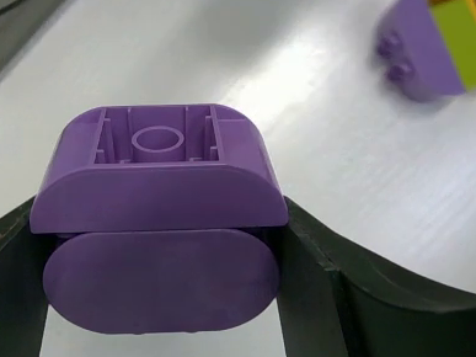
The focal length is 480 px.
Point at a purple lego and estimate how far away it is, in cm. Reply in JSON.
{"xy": [411, 44], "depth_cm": 25.2}
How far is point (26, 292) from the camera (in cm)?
11.4
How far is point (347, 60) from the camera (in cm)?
28.3
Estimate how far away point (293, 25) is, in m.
0.288
